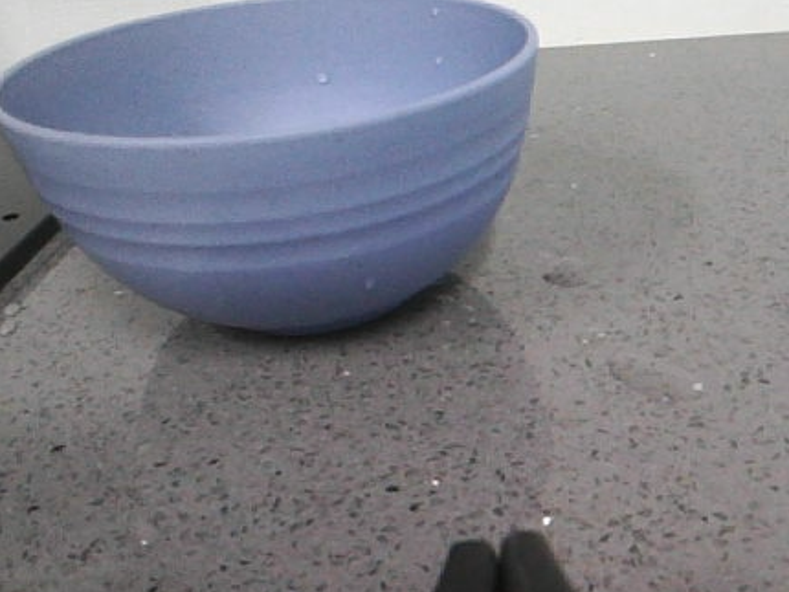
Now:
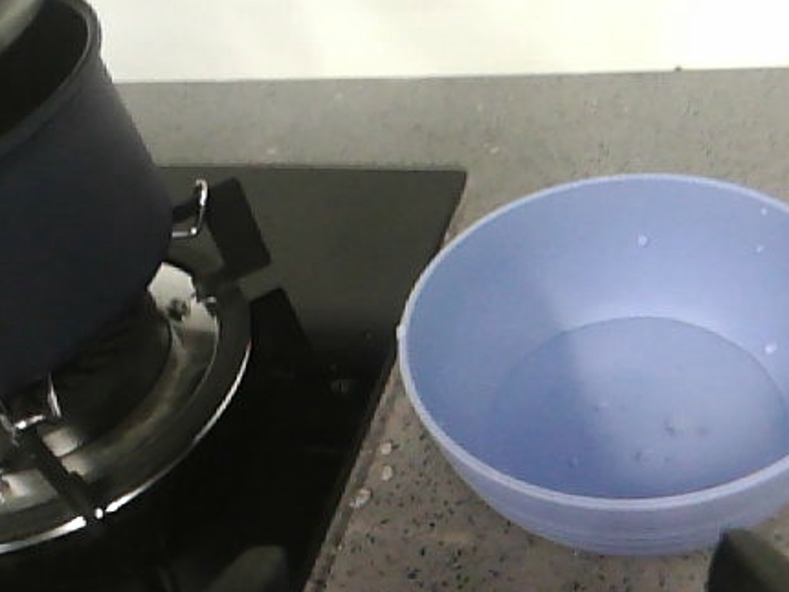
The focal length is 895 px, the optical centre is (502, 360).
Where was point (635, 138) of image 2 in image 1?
hidden
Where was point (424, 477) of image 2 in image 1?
[56, 326]
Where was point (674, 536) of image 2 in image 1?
[312, 214]
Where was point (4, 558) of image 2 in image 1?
out of view
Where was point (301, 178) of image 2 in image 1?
out of view
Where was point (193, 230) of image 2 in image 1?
out of view
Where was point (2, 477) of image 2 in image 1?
out of view
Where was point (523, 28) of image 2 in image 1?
hidden
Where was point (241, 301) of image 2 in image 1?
out of view
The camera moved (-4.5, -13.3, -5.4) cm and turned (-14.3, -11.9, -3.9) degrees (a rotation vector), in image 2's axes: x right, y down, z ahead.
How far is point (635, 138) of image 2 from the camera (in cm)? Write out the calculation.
Same point in image 1: hidden, so can't triangulate
Depth by eye ~ 47.5 cm
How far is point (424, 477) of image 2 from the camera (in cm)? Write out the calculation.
Same point in image 1: (56, 326)
Lens distortion: small
Without the rotation = (56, 326) rotated by (14.3, 11.9, 3.9) degrees = (266, 83)
Disparity in y = 83 - 477 = -394 px
Pixels from centre = 83 - 360 = -277 px
Depth = (focal length * move down - pixels from centre * move ahead) / disparity = (895 * (-13.3) - (-277) * (-5.4)) / (-394) = (-11903.5 - 1495.8) / (-394) = -13399.3 / (-394) = 34.0 cm
